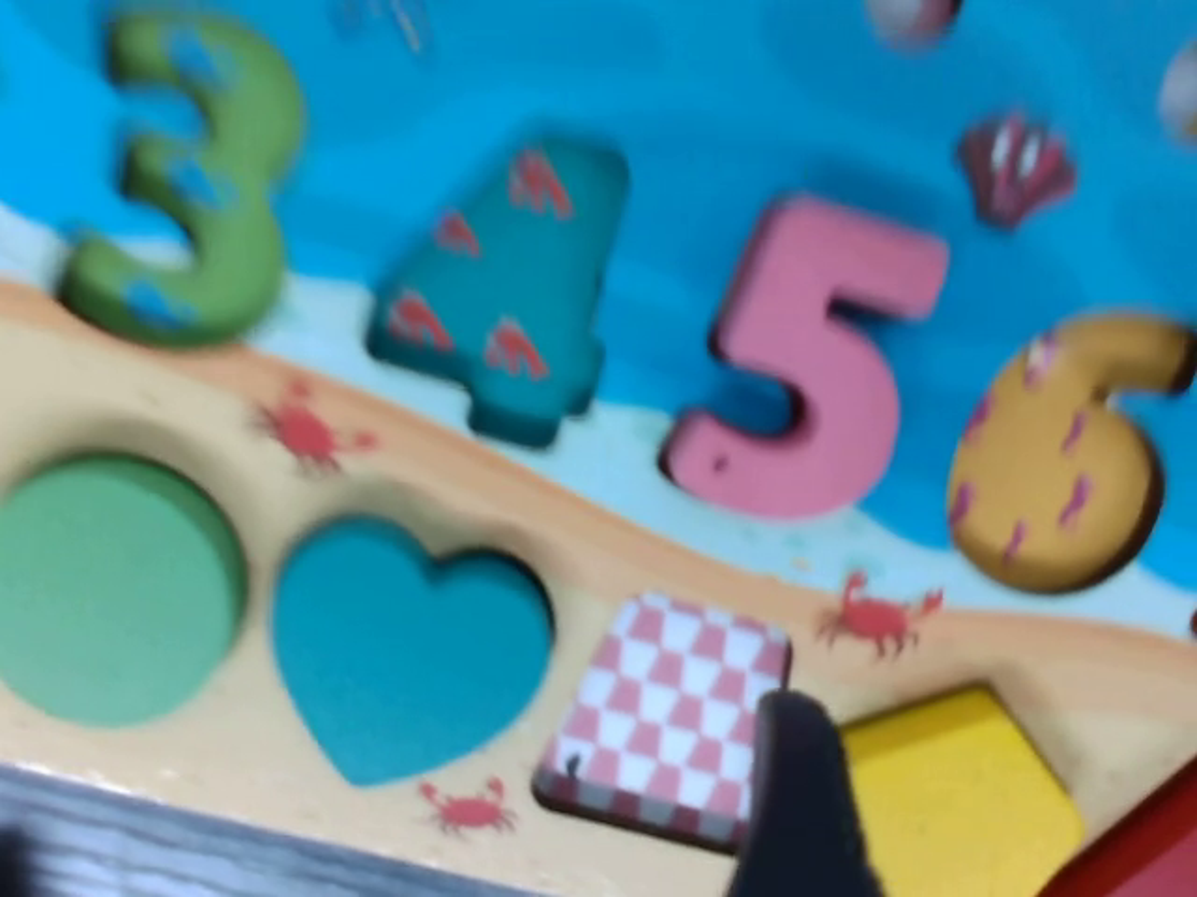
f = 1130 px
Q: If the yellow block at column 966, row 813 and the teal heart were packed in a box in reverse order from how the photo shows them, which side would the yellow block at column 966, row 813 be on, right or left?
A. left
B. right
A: A
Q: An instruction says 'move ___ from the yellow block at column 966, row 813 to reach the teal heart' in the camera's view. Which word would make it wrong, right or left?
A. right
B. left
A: A
